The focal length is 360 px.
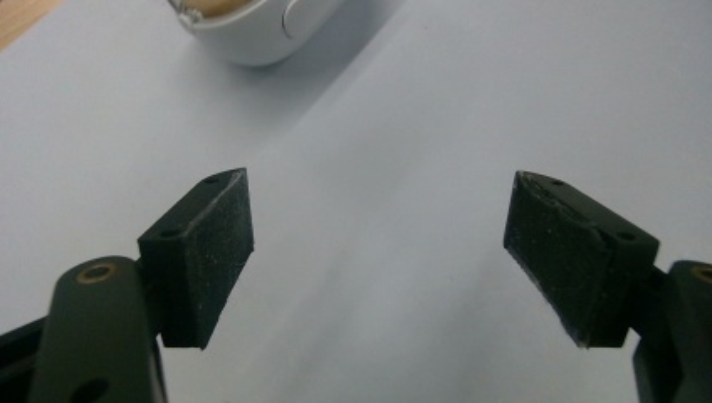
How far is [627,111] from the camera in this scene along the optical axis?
0.21 m

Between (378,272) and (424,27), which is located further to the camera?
(424,27)

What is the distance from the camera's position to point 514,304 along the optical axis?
0.18 metres

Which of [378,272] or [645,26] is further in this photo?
[645,26]

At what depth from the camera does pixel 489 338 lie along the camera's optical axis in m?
0.18

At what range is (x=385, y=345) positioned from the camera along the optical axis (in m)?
0.18

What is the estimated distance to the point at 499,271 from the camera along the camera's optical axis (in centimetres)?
18.7

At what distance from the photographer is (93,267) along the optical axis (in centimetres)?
7.1

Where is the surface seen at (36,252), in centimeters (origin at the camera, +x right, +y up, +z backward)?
(-17.0, -2.8, -19.2)

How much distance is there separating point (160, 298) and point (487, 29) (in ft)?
0.76

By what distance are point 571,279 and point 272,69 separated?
19.8 centimetres

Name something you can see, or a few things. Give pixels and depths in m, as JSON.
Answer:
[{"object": "bowl", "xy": [256, 29], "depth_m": 0.175}]

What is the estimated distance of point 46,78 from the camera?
8.79 inches

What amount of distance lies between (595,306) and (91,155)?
24.6cm

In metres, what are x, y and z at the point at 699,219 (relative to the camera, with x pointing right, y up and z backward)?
(0.184, -0.010, -0.193)

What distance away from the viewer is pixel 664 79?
0.22 metres

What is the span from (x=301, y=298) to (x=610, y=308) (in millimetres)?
139

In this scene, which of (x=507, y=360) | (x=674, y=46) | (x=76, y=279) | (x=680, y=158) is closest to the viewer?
(x=76, y=279)
